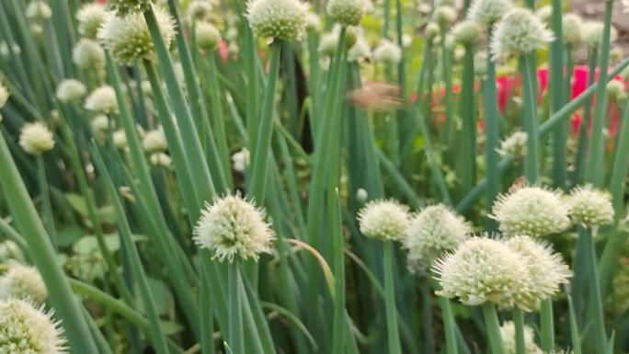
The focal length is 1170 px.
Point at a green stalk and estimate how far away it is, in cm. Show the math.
Location: (491, 137)
Edges: (488, 32), (491, 228)
Span in the image = sqrt((491 - 488)^2 + (228 - 32)^2) = 196 px
Physical span ≈ 14.8 cm
Depth = focal length * physical span / span in the image = 1170 * 14.8 / 196 = 88.3 cm
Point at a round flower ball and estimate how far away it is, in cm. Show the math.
Location: (483, 274)
Edges: (432, 266), (529, 280)
Span in the image = sqrt((529 - 432)^2 + (280 - 266)^2) = 98 px
Physical span ≈ 4.8 cm
Depth = focal length * physical span / span in the image = 1170 * 4.8 / 98 = 57.3 cm
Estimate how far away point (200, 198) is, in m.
0.66
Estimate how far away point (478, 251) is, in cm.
57.9
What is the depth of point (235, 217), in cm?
61.5
